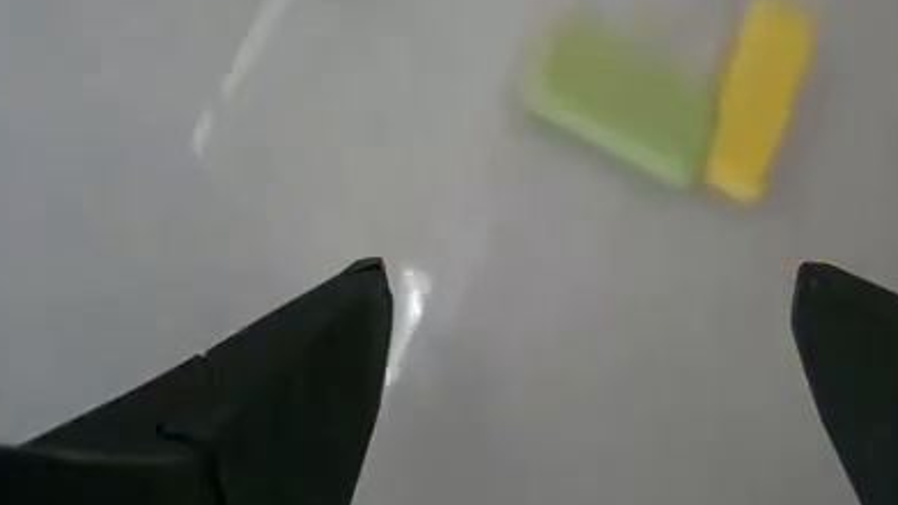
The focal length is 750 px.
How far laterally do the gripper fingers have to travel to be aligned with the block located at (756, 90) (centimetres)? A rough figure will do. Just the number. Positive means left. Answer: -7
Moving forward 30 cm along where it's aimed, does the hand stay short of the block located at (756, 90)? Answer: no
